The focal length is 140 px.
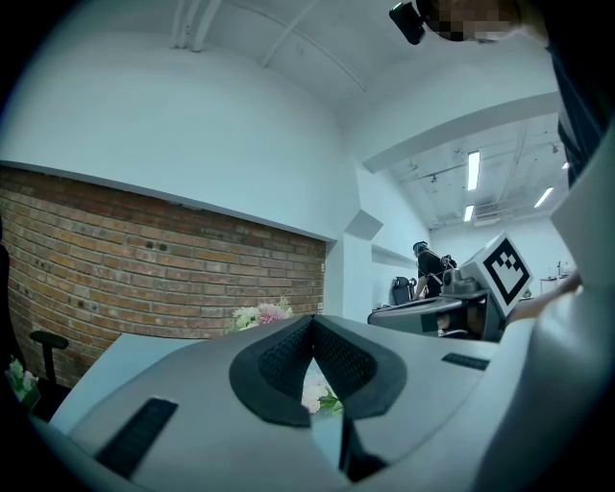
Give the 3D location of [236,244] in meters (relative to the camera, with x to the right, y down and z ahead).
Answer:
(-0.406, 0.000, 0.760)

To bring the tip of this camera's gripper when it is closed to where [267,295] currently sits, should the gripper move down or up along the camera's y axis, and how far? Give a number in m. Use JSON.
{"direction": "down", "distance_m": 0.254}

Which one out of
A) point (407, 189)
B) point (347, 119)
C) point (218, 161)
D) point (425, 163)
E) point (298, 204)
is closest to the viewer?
point (218, 161)

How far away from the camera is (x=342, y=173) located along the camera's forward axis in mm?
1168

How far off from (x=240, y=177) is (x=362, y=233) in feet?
3.257

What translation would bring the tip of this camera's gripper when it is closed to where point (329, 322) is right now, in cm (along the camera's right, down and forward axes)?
(0.5, 0.1, -1.6)

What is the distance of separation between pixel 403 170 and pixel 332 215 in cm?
223.6

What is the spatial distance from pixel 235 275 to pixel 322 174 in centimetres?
95.9

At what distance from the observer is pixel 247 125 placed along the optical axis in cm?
72.6

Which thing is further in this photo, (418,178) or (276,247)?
(418,178)

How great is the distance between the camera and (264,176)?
77.3cm

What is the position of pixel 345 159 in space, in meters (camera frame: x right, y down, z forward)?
(0.318, -0.756, 1.171)

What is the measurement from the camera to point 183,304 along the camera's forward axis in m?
0.538

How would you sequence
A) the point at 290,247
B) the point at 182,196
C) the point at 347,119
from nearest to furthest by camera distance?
the point at 182,196 < the point at 290,247 < the point at 347,119

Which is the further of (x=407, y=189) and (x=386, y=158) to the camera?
(x=407, y=189)

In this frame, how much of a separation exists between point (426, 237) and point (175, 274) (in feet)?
16.824

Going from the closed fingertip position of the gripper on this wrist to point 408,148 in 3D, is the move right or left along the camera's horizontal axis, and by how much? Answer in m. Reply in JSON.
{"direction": "right", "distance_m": 0.806}

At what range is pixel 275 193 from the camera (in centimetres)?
80.4

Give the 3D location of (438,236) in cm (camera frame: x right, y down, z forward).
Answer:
(383.6, -22.8, 349.4)

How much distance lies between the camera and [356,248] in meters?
1.146

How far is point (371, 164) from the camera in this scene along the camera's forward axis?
118.0cm

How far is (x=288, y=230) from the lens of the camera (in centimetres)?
89.4

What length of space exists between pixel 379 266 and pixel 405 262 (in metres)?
1.128

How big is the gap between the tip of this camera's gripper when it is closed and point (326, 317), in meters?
0.009

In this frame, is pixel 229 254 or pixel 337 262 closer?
pixel 229 254

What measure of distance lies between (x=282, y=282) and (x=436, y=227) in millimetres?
4864

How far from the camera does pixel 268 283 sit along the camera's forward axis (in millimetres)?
844
